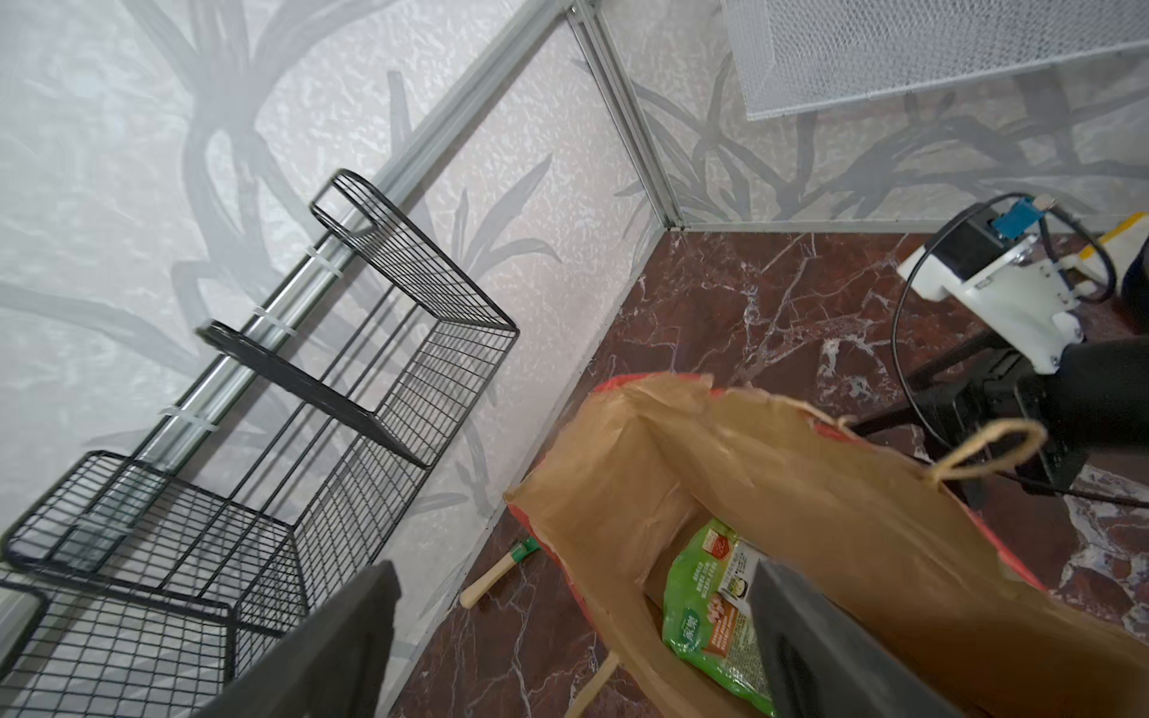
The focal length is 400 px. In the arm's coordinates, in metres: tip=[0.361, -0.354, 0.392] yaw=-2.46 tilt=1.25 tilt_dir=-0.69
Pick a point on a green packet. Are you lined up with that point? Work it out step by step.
Green packet: pixel (708, 626)
Where the gripper would land if it went straight down: (796, 694)
Gap right in the picture ≈ -0.055 m
Gap up in the picture ≈ 0.046 m
Picture right, in the arm's axes = (cos(yaw), sin(yaw)) = (cos(-2.46), sin(-2.46)) = (-0.777, -0.630)
Picture up, in the arm's axes = (-sin(yaw), cos(yaw)) = (0.630, -0.777)
Move = gap right × picture right + gap up × picture up = -0.055 × (-0.777, -0.630) + 0.046 × (0.630, -0.777) = (0.072, -0.001) m
New position = tip + move = (0.361, -0.354) + (0.072, -0.001) = (0.433, -0.355) m
Length of the move = √(0.072² + (-0.001)²) = 0.072 m
Lined up (within 0.02 m)? 0.072 ≥ 0.02, so no
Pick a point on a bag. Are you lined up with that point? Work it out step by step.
Bag: pixel (668, 455)
Where the gripper would land if it went straight down: (796, 694)
Gap right in the picture ≈ -0.036 m
Gap up in the picture ≈ 0.153 m
Picture right, in the arm's axes = (cos(yaw), sin(yaw)) = (cos(-2.46), sin(-2.46)) = (-0.777, -0.630)
Picture up, in the arm's axes = (-sin(yaw), cos(yaw)) = (0.630, -0.777)
Move = gap right × picture right + gap up × picture up = -0.036 × (-0.777, -0.630) + 0.153 × (0.630, -0.777) = (0.124, -0.096) m
New position = tip + move = (0.361, -0.354) + (0.124, -0.096) = (0.485, -0.450) m
Length of the move = √(0.124² + (-0.096)²) = 0.157 m
Lined up (within 0.02 m)? 0.157 ≥ 0.02, so no
